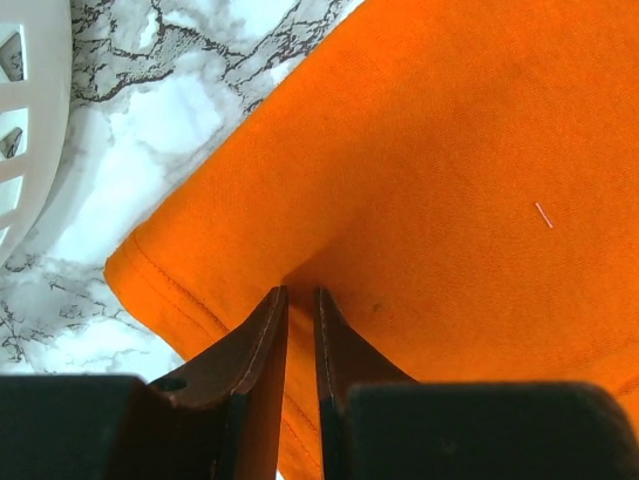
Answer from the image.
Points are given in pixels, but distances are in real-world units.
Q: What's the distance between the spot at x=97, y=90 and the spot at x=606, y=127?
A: 5.8 inches
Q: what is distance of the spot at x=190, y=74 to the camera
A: 5.3 inches
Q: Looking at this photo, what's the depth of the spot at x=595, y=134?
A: 4.3 inches
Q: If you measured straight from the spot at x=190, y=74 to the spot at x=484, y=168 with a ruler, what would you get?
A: 3.5 inches
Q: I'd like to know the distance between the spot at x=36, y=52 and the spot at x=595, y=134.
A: 5.5 inches
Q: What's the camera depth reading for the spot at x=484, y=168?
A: 4.8 inches
